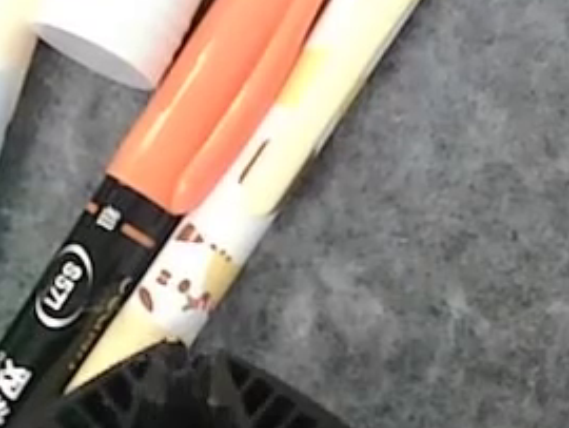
Where along the depth axis is the orange marker at [188, 123], counting from the camera in centimetres? 12.8
Estimate the distance from the camera to the spot at pixel [393, 53]. Give it in centimetres. 14.1
From where the camera is, is the spot at pixel [270, 382] the more distant one compared to the spot at pixel [382, 319]? Answer yes or no. No
Could you tell me how far apart the orange marker at [188, 123] and the spot at pixel [270, 382] really are in centimetres? 3.7
